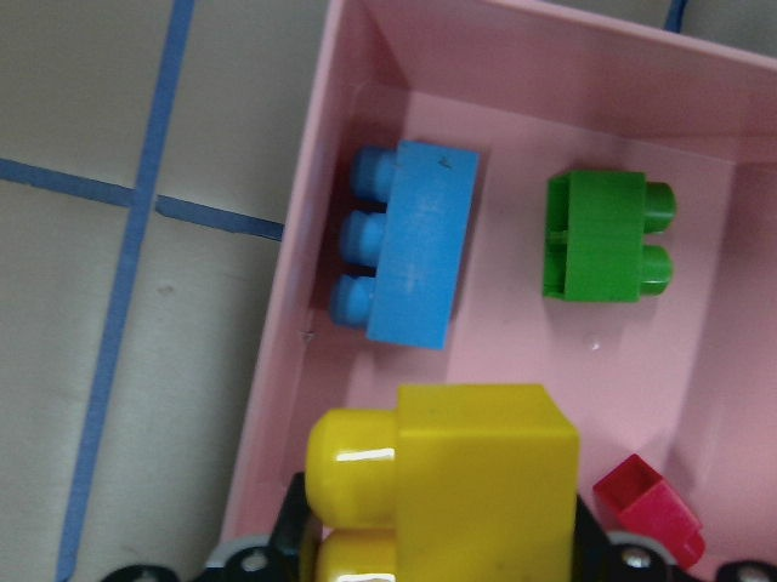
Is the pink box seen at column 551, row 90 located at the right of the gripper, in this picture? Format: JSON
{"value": true}
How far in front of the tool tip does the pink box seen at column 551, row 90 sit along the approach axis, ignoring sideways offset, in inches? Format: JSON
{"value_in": 4.0}
